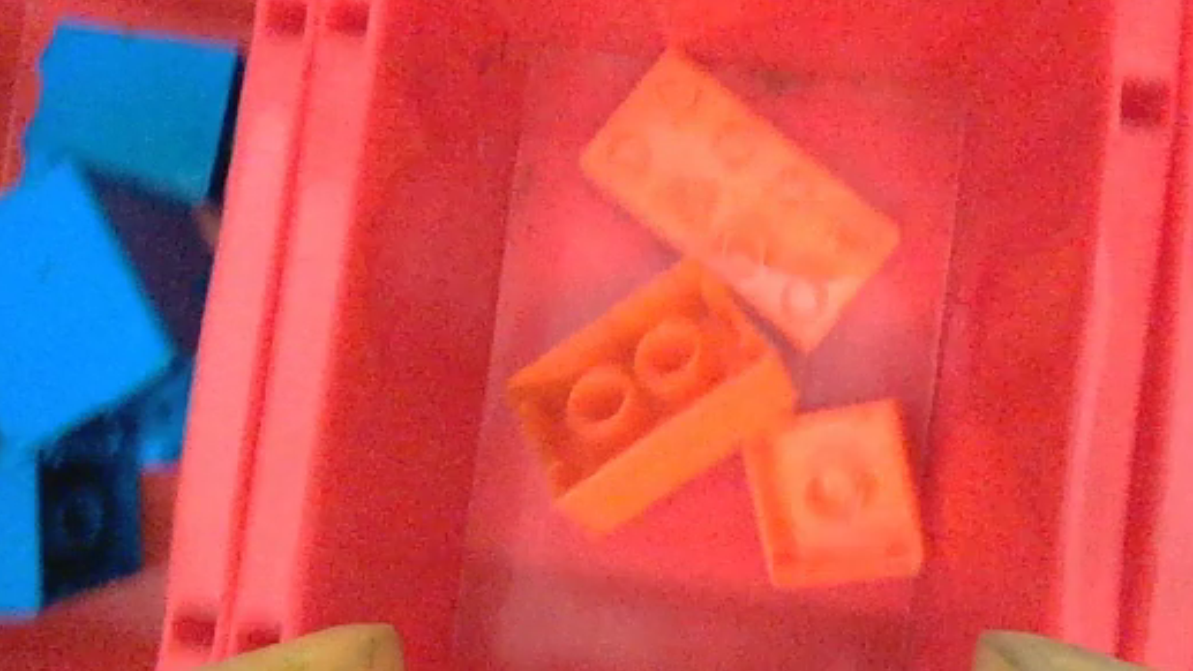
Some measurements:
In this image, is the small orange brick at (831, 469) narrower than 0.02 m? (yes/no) no
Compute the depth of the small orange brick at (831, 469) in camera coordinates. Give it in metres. 0.180
